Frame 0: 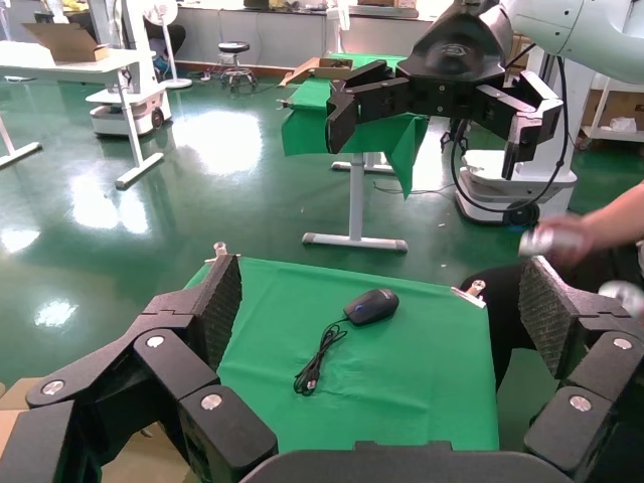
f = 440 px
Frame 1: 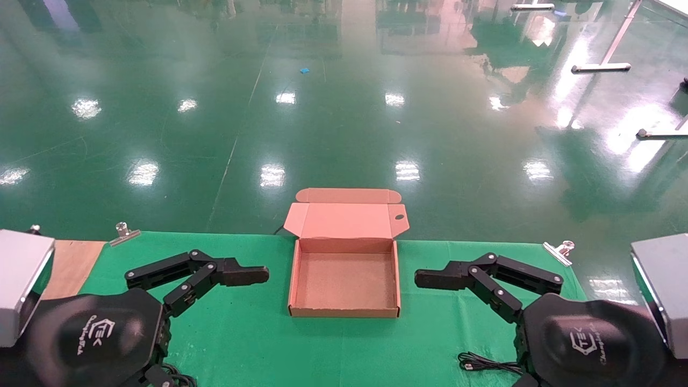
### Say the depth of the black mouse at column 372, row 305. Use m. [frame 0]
about 0.80 m

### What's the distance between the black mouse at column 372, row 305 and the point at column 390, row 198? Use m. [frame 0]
about 2.39 m

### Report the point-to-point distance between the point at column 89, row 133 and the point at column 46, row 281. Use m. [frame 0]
about 2.18 m

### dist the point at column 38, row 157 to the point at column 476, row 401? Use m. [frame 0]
about 3.93 m

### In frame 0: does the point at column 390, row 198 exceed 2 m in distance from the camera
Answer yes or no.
yes

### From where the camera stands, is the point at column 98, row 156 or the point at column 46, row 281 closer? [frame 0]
the point at column 46, row 281

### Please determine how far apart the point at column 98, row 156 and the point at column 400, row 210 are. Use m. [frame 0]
about 2.48 m

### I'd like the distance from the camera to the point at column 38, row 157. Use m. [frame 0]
about 3.59 m

